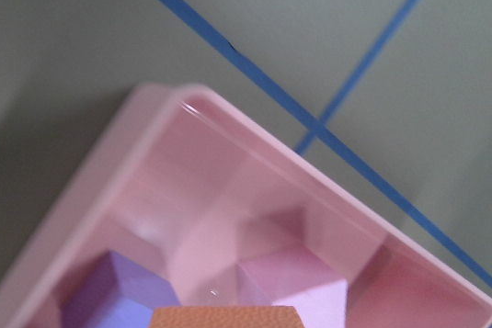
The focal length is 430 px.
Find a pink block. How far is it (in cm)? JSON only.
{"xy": [291, 277], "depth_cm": 32.0}
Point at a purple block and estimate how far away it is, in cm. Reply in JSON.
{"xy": [107, 315], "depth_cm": 25.9}
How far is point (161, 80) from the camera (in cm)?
28.3
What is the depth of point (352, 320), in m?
0.419
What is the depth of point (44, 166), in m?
0.277
